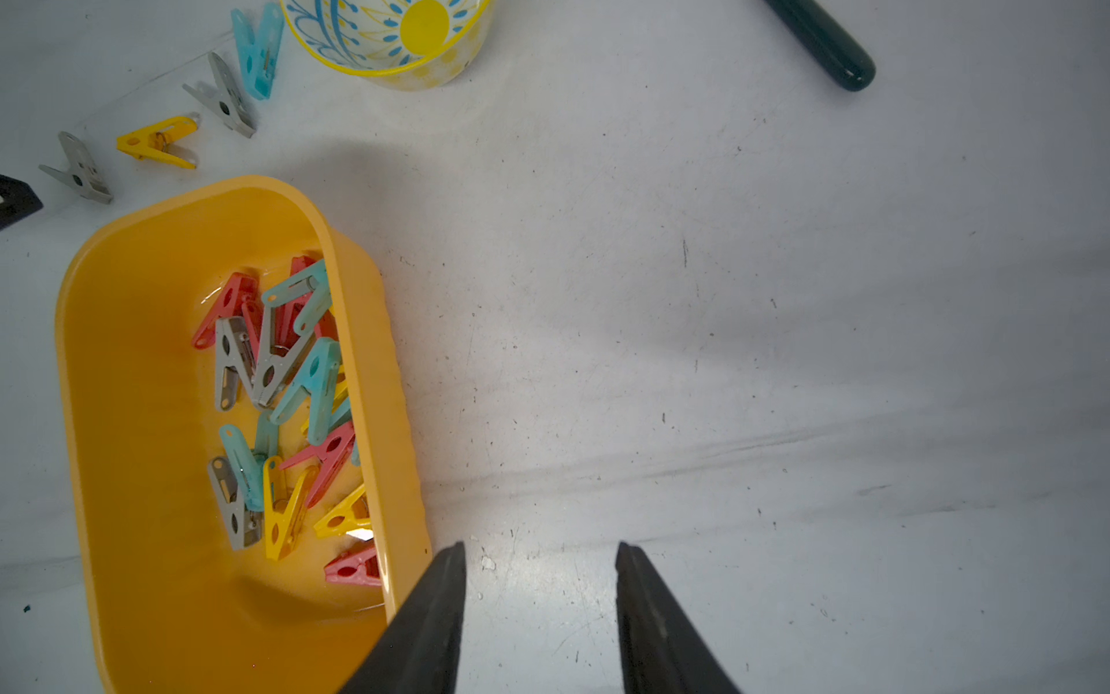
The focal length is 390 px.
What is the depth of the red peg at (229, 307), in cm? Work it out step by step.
True size ≈ 6.0 cm
Opposite edges: (200, 349), (251, 277)
Apparent size = √((251 − 200)² + (349 − 277)²) = 88 px
Distance from the camera = focal length × true size / apparent size = 390 × 6.0 / 88 = 26.6 cm
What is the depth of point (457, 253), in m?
0.238
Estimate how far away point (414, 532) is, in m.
0.203
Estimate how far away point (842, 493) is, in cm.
20.0
